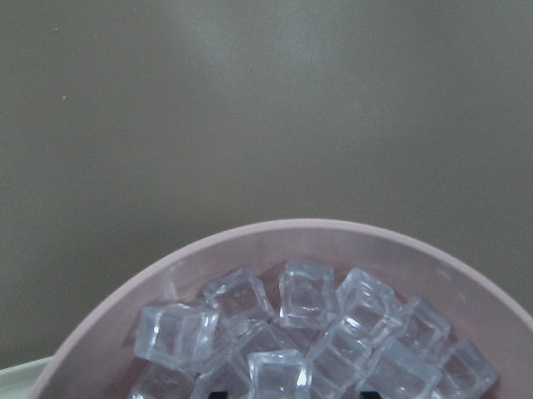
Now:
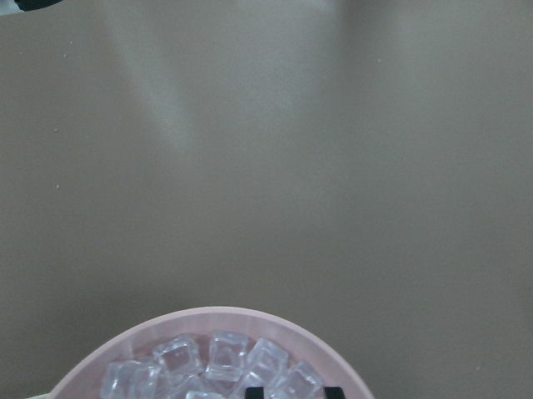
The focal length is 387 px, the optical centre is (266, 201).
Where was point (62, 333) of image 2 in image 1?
[87, 277]
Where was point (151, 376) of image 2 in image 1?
[206, 325]
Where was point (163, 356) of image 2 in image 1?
[217, 298]
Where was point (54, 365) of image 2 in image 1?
[80, 315]
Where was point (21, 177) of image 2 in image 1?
[19, 90]
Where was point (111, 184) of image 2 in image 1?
[130, 91]
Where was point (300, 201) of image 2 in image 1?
[374, 100]
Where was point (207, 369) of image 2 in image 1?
[281, 314]
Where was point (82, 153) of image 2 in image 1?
[91, 55]
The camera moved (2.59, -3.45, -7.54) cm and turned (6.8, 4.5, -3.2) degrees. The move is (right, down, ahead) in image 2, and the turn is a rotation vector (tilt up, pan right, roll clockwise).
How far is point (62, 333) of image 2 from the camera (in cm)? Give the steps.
In image 1: (87, 277)
Lens distortion: small
With the camera's turn undone = (87, 277) rotated by (-6.8, -4.5, 3.2) degrees = (37, 318)
Parallax in x = 37 - 62 = -25 px
Pixels from centre = 37 - 266 = -229 px
Depth = (focal length × move right - pixels from centre × move ahead) / parallax = (387 × 2.59 - (-229) × (-7.54)) / (-25) = (1002.33 - 1726.66) / (-25) = -724.33 / (-25) = 29.0 cm
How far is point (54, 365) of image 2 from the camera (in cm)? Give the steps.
In image 1: (80, 315)
Lens distortion: small
With the camera's turn undone = (80, 315) rotated by (-6.8, -4.5, 3.2) degrees = (24, 361)
Parallax in x = 24 - 54 = -30 px
Pixels from centre = 24 - 266 = -242 px
Depth = (focal length × move right - pixels from centre × move ahead) / parallax = (387 × 2.59 - (-242) × (-7.54)) / (-30) = (1002.33 - 1824.68) / (-30) = -822.35 / (-30) = 27.4 cm
